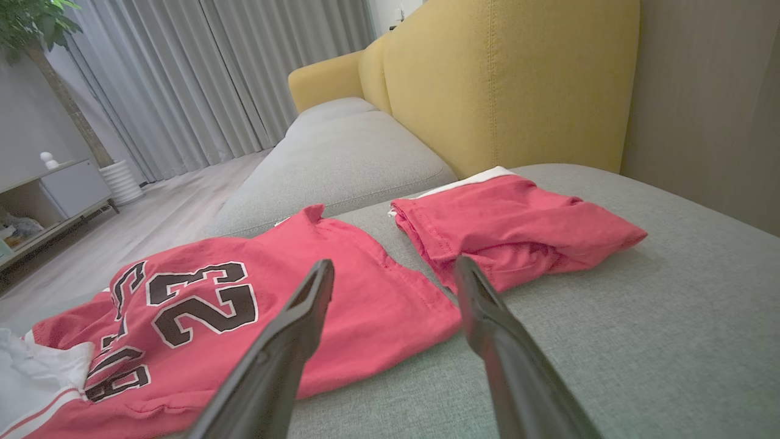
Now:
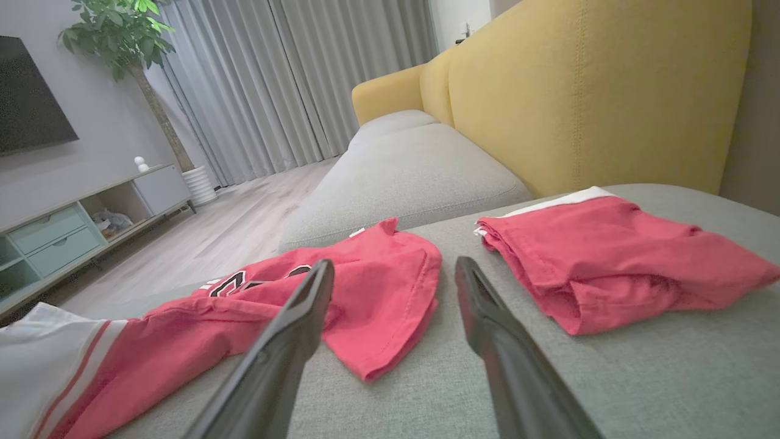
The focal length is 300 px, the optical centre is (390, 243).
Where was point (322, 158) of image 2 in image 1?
[260, 149]
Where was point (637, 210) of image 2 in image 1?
[533, 186]
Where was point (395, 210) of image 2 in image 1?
[325, 198]
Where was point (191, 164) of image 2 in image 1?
[110, 159]
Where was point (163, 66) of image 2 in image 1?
[68, 48]
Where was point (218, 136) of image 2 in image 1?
[140, 127]
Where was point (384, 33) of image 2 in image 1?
[320, 17]
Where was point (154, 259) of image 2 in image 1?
[71, 267]
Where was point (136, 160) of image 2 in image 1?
[43, 155]
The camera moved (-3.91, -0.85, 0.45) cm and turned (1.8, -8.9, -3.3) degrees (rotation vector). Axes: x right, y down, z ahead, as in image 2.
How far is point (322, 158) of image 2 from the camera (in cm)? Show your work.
Match in image 1: (260, 149)
Lens distortion: small
With the camera's turn undone = (260, 149) rotated by (-1.8, 8.9, 3.3) degrees = (318, 158)
Shift in x = 318 - 322 = -4 px, too small to triangulate
Depth by eye ~ 367.0 cm
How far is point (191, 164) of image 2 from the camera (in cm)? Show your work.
Match in image 1: (110, 159)
Lens distortion: too large to triangulate
Depth by eye ~ 305.5 cm
